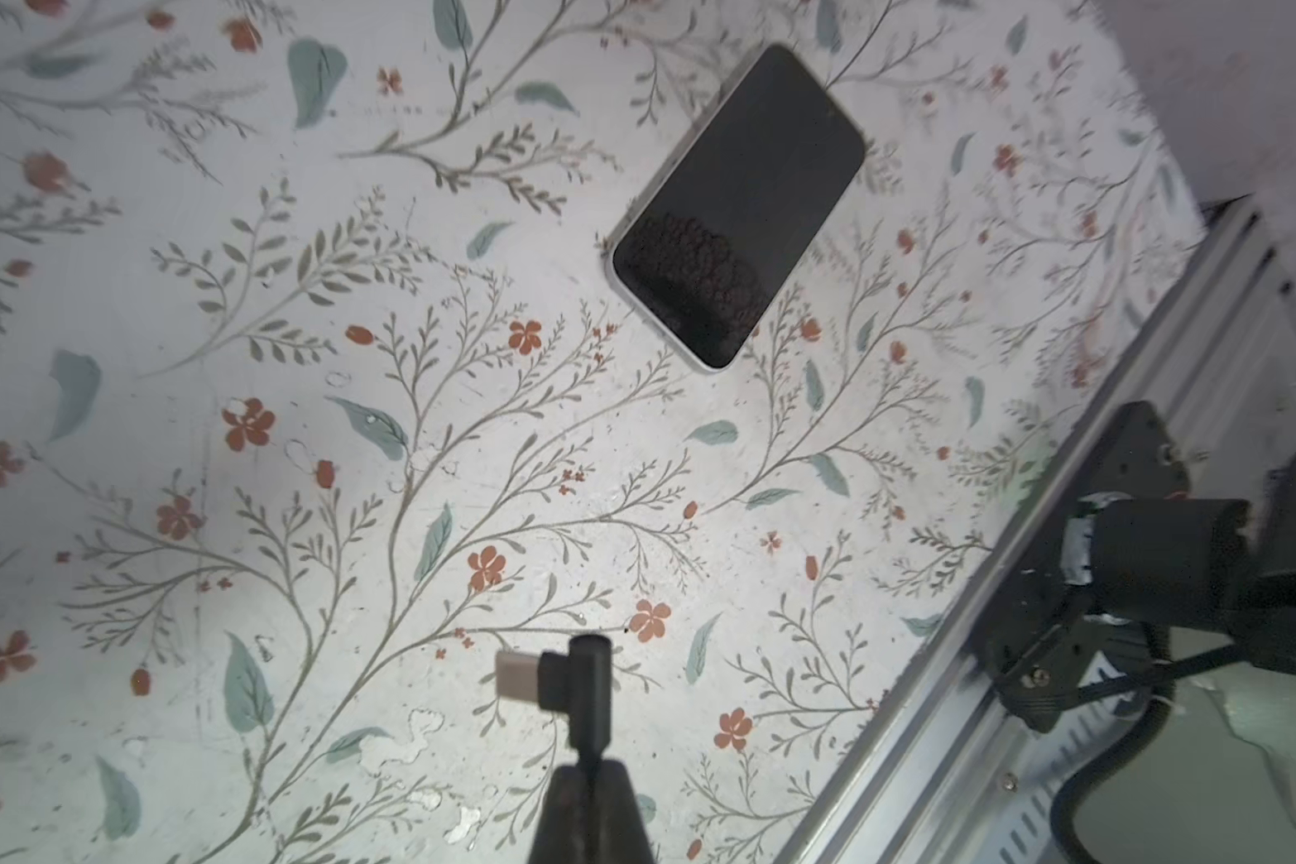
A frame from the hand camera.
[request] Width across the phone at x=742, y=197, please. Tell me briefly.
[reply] Probably around 7.1 cm.
